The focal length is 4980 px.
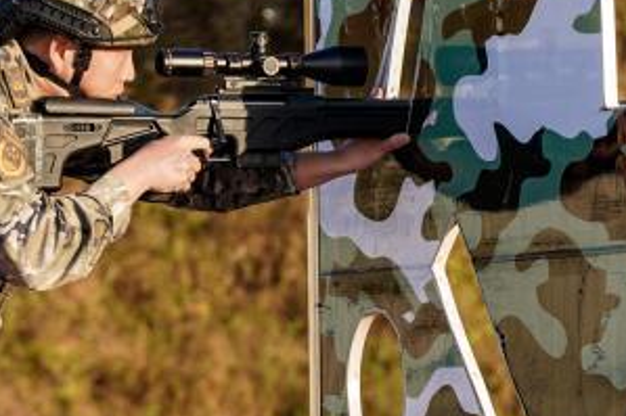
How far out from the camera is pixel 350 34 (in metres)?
14.7

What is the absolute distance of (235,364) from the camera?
80.5ft

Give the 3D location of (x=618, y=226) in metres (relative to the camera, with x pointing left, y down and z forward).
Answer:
(-0.79, 0.05, 12.91)

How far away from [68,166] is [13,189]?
0.95 metres

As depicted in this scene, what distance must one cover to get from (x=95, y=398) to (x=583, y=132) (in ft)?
36.9

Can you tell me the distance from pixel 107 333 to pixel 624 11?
369 centimetres

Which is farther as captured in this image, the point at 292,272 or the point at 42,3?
the point at 292,272

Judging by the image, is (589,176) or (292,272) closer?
(589,176)

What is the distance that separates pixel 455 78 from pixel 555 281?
782 mm

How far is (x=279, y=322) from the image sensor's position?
2473 cm

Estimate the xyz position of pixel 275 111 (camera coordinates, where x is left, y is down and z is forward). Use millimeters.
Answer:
(102, -261, 13491)

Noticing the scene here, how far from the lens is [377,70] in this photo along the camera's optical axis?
14.4 metres

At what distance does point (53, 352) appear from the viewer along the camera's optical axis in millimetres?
24047

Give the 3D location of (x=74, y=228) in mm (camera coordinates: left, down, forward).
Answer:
(580, 51, 12106)

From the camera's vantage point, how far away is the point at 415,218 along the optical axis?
14187mm

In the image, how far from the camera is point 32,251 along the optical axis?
11973 mm

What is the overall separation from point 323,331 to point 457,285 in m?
9.68

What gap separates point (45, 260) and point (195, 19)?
13.5m

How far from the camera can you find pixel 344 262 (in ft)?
48.3

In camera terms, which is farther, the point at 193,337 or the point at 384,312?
the point at 193,337

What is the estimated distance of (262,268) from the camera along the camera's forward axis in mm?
24875
